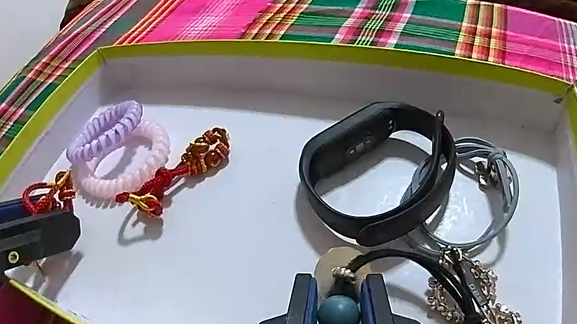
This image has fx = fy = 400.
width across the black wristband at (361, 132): 6.1 cm
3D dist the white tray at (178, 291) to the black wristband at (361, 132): 9.9 cm
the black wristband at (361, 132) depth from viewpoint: 16.4 cm
